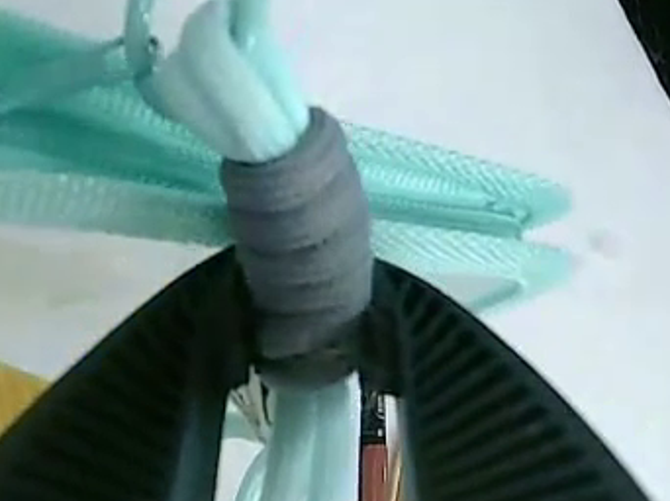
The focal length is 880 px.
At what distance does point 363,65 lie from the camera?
42.3cm

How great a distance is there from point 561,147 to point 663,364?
0.403 ft

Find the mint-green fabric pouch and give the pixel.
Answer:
[22, 157]

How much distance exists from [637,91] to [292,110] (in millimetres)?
440

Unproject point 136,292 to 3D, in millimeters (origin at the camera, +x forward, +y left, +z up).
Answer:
(337, 75, -16)

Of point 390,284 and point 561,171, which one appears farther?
point 561,171

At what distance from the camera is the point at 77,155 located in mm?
161

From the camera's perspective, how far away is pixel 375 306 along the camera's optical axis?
5.15 inches

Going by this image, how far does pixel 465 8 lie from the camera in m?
0.468

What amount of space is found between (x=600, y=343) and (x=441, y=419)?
346 mm

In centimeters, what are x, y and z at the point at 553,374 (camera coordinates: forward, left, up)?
(41.2, -10.2, -5.8)

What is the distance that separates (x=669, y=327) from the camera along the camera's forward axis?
0.456 metres

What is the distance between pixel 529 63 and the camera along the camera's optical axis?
476mm

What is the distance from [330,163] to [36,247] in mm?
236

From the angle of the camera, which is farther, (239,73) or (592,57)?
(592,57)

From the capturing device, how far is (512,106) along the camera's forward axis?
0.459 m

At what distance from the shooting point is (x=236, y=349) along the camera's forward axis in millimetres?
127

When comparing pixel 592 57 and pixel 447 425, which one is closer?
pixel 447 425
